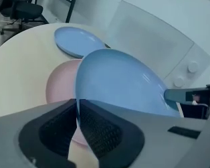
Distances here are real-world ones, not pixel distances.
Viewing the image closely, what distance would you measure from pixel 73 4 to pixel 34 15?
595 millimetres

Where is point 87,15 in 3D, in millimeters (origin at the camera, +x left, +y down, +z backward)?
(174, -781, -983)

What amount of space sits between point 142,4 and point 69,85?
2.719ft

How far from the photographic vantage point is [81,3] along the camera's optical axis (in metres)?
0.947

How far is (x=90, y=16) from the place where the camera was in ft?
3.158

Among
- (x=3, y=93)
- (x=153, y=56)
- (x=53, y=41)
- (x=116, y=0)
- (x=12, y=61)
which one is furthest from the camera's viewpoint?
(x=116, y=0)

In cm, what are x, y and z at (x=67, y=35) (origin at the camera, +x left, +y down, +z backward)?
(17.2, -22.1, -41.1)

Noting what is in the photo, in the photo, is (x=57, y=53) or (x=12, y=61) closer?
(x=12, y=61)

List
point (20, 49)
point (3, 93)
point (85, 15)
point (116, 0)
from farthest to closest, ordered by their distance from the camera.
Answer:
point (85, 15), point (116, 0), point (20, 49), point (3, 93)

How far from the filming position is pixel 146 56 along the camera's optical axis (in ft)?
1.416

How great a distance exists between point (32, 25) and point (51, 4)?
549 millimetres

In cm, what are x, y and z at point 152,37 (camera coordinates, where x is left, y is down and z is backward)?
(-20.3, -17.5, -38.3)

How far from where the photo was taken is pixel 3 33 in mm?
925

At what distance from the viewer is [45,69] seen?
0.267 m

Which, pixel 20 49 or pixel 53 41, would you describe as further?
pixel 53 41

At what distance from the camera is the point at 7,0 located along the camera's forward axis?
0.518m

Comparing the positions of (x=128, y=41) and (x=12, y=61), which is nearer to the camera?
(x=12, y=61)

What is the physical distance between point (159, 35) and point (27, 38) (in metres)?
0.529

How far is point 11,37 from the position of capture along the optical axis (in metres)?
0.886

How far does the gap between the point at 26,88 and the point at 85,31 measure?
420 millimetres

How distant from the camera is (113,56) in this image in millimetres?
209

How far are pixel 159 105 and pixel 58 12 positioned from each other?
1.797 m

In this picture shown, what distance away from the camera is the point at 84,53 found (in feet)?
1.314
